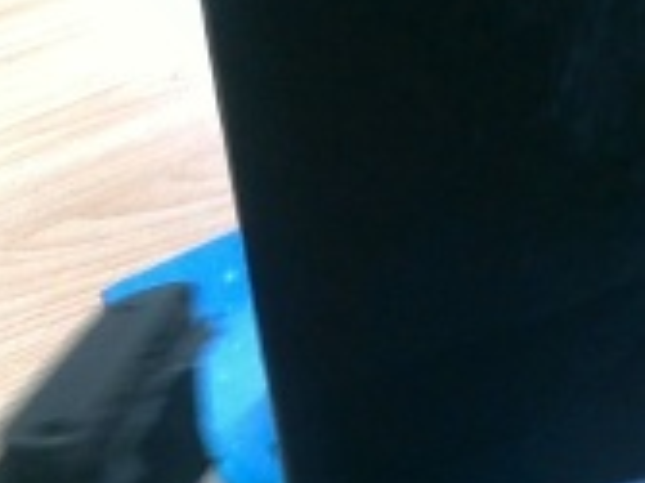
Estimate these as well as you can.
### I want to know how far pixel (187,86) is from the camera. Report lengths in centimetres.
Approximately 30.5 cm

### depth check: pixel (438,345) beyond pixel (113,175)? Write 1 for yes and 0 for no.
0

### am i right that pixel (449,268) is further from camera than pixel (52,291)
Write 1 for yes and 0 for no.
0

